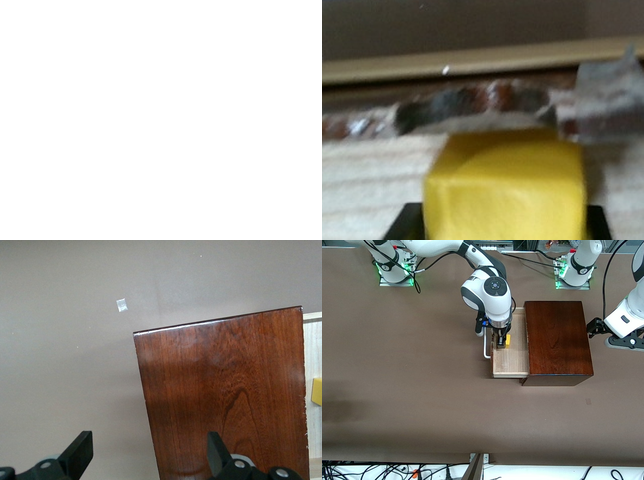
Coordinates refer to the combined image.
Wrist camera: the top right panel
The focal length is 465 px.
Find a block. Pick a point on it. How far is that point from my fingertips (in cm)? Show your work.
Where the fingertips would meet: at (506, 229), depth ~ 16.4 cm
Block: at (504, 227), depth ~ 13.9 cm
Forward = object depth - fingertip depth = 13.9 - 16.4 = -2.5 cm
Right of the fingertips ~ 0.1 cm
Down from the fingertips ~ -1.0 cm
Total distance = sqrt(forward**2 + right**2 + down**2) = sqrt((-2.5)**2 + 0.1**2 + (-1.0)**2) = 2.7 cm
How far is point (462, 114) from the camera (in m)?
0.127
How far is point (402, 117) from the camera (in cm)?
11.8
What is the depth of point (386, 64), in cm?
15.2
